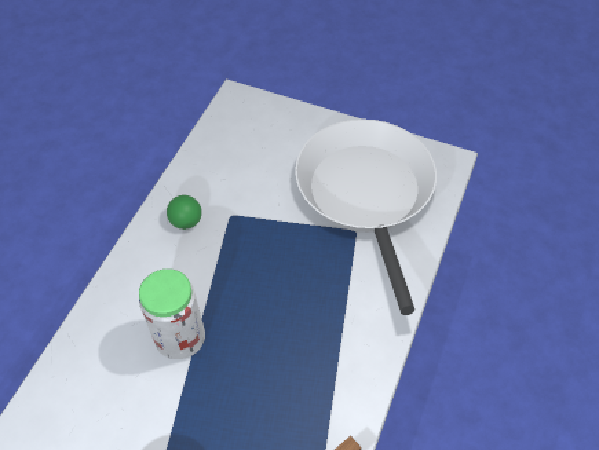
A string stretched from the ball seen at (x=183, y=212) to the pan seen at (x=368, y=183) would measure 0.32 m.
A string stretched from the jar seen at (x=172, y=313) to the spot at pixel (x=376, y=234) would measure 0.36 m.
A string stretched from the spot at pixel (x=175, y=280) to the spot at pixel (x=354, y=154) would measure 0.46 m.
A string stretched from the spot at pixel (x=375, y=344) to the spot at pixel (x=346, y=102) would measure 1.74 m.
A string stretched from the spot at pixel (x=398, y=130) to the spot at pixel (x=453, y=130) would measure 1.40 m.
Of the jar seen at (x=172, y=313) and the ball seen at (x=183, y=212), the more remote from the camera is the ball.
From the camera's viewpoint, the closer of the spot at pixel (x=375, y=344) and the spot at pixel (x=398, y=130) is the spot at pixel (x=375, y=344).
